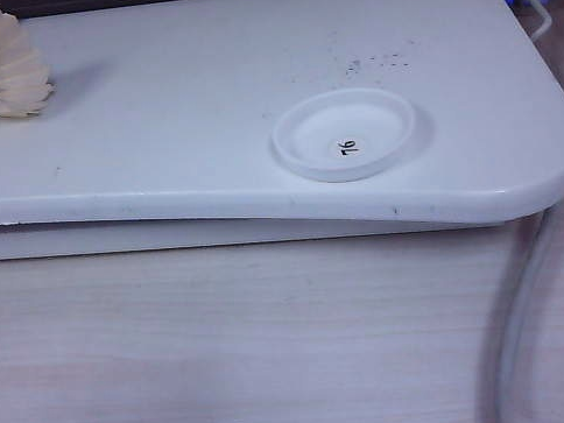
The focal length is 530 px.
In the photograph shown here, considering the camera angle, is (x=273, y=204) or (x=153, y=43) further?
(x=153, y=43)

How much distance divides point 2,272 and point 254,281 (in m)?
0.148

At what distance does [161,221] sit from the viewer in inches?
10.53

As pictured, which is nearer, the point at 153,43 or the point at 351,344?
the point at 351,344

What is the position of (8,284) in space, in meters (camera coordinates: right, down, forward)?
(-0.151, 0.041, 0.292)

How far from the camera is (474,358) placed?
0.222 m

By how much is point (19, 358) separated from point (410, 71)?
253 mm

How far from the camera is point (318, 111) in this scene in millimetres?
280

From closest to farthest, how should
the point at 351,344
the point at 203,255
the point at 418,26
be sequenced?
the point at 351,344
the point at 203,255
the point at 418,26

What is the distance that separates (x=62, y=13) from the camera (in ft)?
1.506

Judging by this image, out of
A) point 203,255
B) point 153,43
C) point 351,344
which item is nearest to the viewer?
point 351,344

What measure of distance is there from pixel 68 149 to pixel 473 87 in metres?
0.218

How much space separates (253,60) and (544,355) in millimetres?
235

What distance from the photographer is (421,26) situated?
344mm

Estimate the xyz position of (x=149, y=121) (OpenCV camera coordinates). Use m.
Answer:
(-0.075, -0.051, 0.302)

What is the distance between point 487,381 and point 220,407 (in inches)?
4.34

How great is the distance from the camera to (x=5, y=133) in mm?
315

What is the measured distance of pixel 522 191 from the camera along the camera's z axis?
22.0 cm

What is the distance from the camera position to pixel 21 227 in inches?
10.97

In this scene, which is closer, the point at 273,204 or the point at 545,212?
the point at 273,204

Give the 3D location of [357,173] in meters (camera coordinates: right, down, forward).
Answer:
(0.034, -0.017, 0.238)

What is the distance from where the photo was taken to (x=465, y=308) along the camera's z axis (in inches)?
9.51

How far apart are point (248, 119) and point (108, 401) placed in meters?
0.157
